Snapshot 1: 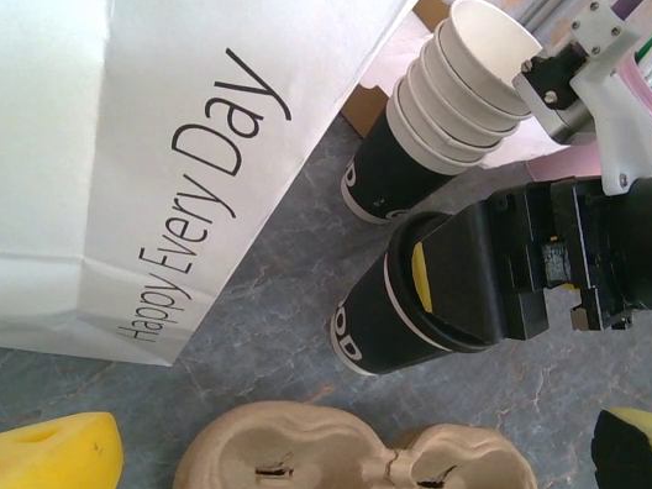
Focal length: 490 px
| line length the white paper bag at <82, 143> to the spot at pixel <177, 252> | 55mm |
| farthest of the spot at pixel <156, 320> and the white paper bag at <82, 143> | The spot at pixel <156, 320> |
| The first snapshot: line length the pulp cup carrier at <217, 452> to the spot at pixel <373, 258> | 224mm |
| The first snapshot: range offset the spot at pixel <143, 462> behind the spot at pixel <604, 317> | 83mm |
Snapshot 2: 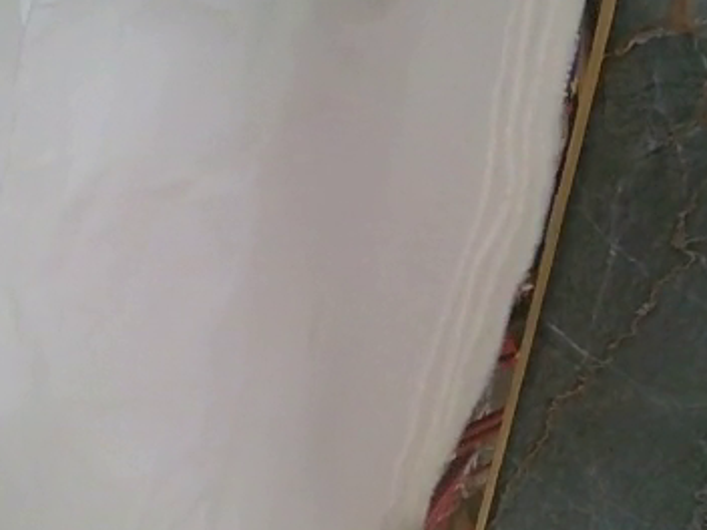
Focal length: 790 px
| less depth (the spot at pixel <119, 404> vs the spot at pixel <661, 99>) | The spot at pixel <661, 99> |
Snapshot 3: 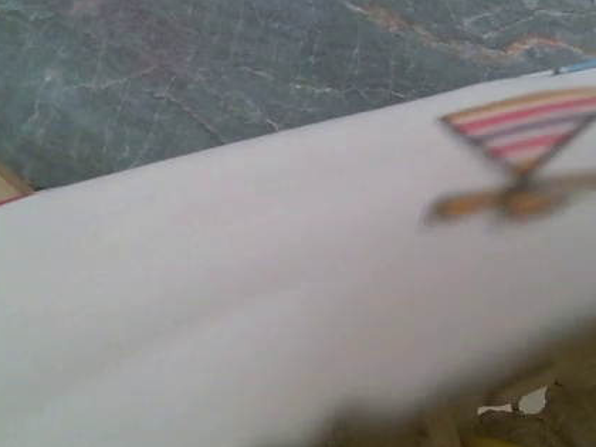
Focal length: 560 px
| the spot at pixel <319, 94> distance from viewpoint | 308mm |
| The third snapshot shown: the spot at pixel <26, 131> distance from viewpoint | 321mm |
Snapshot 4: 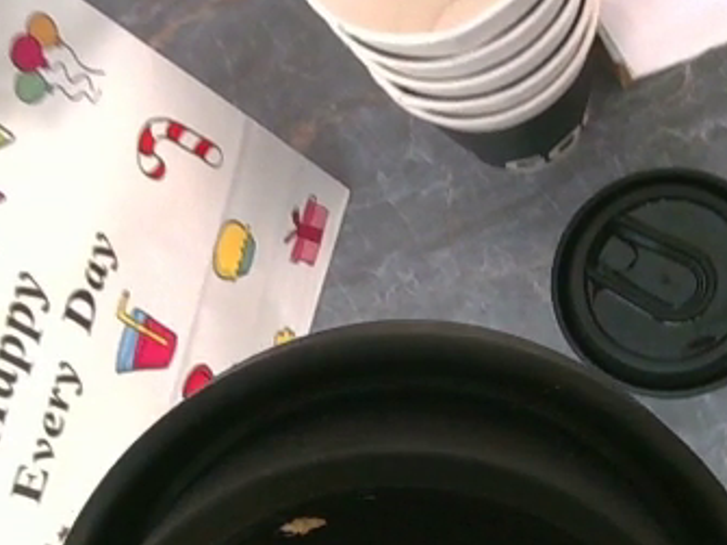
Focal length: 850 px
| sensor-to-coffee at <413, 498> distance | 83mm |
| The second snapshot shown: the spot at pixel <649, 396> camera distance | 142mm |
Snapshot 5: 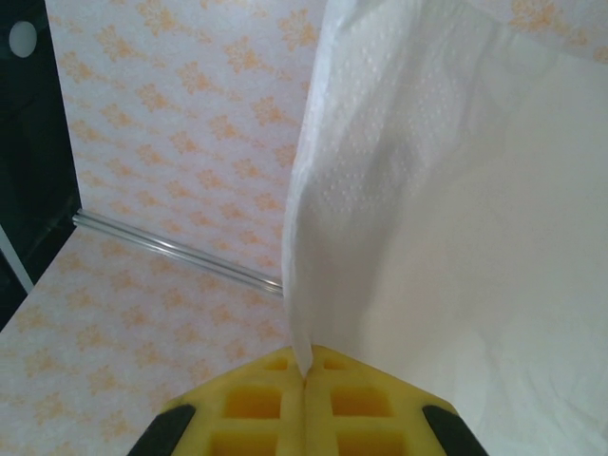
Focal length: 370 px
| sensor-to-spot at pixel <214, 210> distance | 821mm |
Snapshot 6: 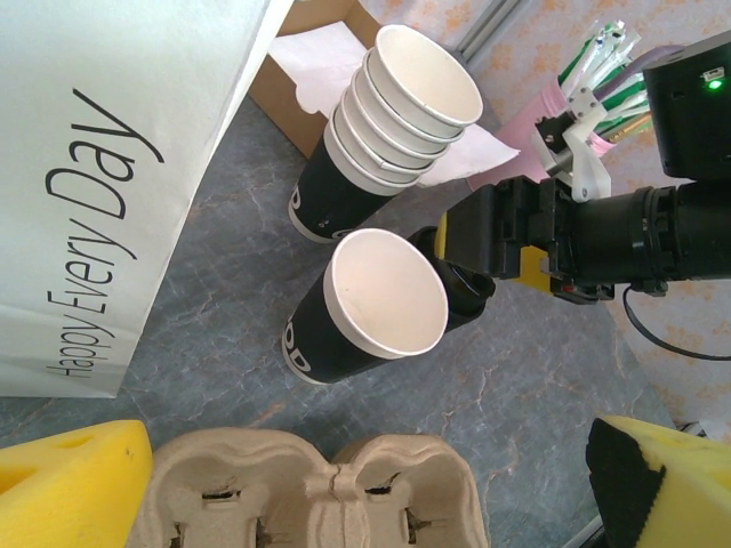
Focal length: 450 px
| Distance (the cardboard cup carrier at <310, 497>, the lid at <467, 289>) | 182mm |
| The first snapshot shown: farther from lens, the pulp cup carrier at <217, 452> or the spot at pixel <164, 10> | The pulp cup carrier at <217, 452> |
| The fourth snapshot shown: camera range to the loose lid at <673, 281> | 310mm |
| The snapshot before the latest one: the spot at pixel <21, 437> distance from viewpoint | 671mm |
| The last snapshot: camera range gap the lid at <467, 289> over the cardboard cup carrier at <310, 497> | 95mm |
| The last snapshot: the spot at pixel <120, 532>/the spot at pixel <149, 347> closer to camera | The spot at pixel <120, 532> |
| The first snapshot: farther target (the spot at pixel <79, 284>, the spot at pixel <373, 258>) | The spot at pixel <373, 258> |
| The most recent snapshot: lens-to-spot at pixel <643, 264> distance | 253mm |
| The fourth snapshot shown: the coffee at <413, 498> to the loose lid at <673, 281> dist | 254mm |
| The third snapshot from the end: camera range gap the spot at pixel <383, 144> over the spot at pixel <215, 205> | 107mm |
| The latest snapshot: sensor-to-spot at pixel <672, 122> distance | 220mm |
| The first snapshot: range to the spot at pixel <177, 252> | 184mm |
